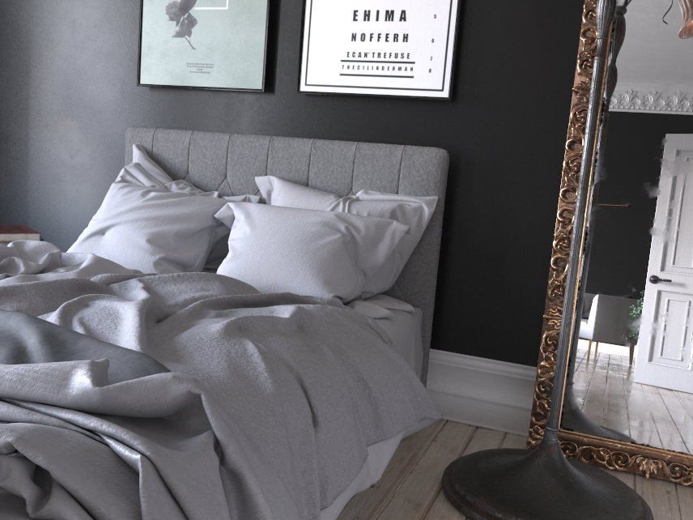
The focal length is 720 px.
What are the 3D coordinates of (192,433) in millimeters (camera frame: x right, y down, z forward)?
(-314, 353, 1455)

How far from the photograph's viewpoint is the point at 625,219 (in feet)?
9.99

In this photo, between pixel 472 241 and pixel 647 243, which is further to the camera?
pixel 472 241

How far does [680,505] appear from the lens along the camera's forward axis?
2.79 m

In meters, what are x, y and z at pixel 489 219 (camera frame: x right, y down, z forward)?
(0.67, -0.19, 3.37)

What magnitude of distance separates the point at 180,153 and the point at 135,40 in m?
0.77

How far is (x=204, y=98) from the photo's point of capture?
3.85 meters

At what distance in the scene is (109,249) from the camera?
3.19m

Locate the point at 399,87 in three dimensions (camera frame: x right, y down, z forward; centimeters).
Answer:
(25, -82, 340)

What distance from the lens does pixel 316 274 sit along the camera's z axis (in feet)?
9.39

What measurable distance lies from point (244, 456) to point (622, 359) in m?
2.14

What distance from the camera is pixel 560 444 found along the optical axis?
313cm

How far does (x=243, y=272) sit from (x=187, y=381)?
1.53m

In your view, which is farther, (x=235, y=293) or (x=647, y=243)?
(x=647, y=243)

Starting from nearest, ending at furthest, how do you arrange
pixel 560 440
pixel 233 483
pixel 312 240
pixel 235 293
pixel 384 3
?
pixel 233 483, pixel 235 293, pixel 312 240, pixel 560 440, pixel 384 3

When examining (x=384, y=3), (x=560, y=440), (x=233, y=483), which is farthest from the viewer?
(x=384, y=3)

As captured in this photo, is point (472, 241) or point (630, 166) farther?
point (472, 241)

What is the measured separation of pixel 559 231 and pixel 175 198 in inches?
68.5

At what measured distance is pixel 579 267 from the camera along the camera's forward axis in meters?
3.10

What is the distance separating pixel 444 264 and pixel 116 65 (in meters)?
2.17

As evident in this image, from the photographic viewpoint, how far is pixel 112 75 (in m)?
4.04

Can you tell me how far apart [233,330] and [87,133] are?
2.53 metres

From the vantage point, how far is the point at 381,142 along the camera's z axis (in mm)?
3515
